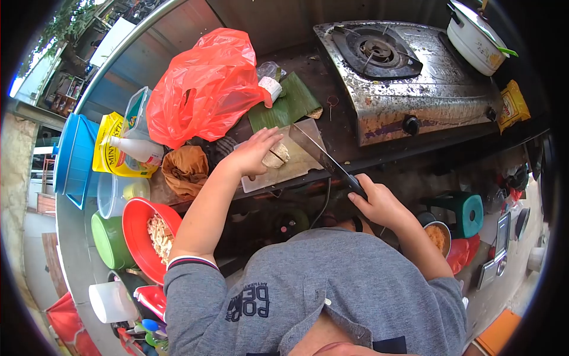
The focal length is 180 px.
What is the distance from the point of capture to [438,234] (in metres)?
0.60

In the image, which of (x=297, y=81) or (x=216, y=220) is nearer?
(x=216, y=220)

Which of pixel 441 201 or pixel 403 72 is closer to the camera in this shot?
pixel 403 72

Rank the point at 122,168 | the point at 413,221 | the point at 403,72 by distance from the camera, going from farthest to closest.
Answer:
the point at 122,168 → the point at 403,72 → the point at 413,221

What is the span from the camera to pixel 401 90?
296 millimetres

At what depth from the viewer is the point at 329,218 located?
1.19 m

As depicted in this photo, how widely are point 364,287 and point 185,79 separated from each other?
429 millimetres

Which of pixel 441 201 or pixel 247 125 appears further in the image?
pixel 441 201

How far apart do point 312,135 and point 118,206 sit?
0.68m

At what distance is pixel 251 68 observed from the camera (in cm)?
29.2

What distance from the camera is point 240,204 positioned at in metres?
1.38

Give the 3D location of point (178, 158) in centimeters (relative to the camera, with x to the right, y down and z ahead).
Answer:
(-28.9, -6.8, 47.2)

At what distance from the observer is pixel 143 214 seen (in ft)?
1.87

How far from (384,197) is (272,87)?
388 millimetres

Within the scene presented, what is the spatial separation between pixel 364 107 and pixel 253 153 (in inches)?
9.91

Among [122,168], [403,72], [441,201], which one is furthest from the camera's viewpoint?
[441,201]

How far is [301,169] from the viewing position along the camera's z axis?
1.501ft

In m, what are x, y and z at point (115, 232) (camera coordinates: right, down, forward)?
(-0.699, 0.218, 0.527)

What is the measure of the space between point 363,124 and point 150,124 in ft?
1.40

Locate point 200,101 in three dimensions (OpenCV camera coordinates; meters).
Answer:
(-0.119, -0.124, 0.243)

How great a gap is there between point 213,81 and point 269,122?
0.867 ft

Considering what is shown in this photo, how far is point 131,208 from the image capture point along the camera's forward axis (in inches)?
20.68

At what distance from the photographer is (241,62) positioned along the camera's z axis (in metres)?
0.26
